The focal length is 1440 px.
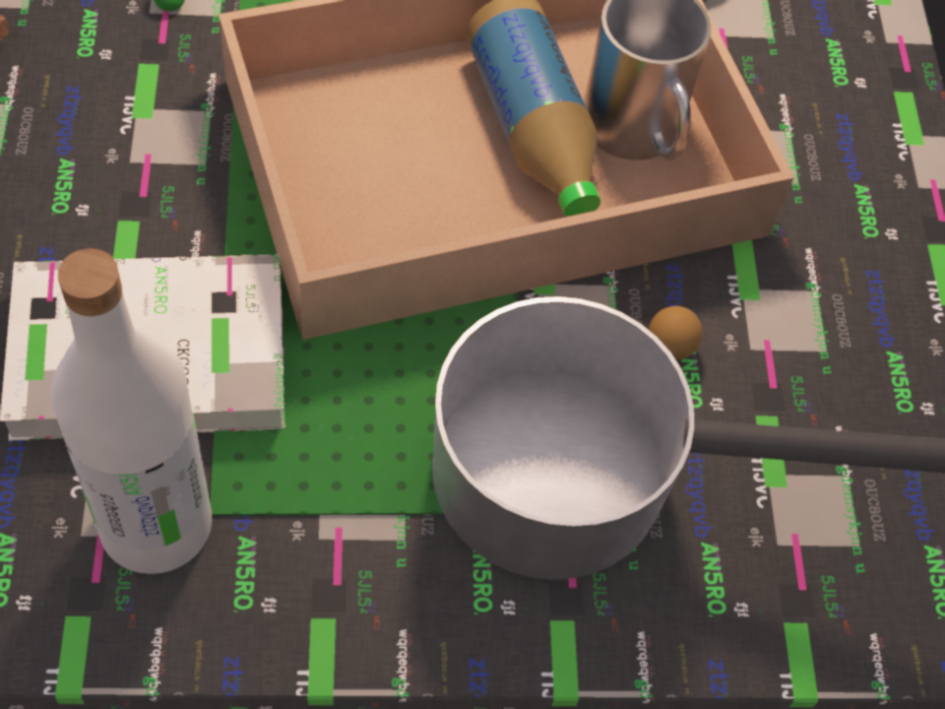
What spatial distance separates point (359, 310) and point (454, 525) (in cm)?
17.7

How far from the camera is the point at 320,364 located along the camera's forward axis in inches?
41.52

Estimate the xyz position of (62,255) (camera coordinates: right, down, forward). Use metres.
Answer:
(-0.310, -0.075, 1.090)

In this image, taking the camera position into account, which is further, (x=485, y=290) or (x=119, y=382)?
(x=485, y=290)

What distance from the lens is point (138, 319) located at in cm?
102.9

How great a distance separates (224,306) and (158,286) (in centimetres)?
5.1

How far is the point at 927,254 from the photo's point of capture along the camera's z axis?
3.781 feet

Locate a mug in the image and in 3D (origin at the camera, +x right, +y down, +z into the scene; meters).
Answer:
[644,88], at (0.131, -0.203, 1.098)

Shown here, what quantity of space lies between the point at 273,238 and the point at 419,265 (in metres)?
0.142

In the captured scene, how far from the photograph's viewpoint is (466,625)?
96.3 centimetres

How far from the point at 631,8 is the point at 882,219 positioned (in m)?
0.265

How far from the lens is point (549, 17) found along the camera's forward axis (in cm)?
123.3

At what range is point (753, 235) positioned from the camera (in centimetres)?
113.9

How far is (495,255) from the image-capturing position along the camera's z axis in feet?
3.435

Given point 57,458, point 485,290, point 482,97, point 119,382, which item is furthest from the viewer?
point 482,97

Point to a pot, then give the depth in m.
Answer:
[592,437], 1.036 m

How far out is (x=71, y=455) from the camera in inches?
33.38

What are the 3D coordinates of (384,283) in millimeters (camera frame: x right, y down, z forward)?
(-63, -51, 1033)

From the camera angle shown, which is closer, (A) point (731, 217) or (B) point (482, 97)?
(A) point (731, 217)
